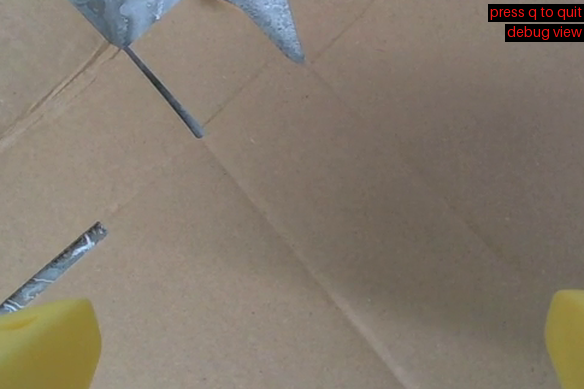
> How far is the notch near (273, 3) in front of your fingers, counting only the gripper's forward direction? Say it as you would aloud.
One hundred thirty-six millimetres.
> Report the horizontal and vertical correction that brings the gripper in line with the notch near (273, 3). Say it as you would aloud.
Left: nineteen millimetres and up: thirty-nine millimetres.
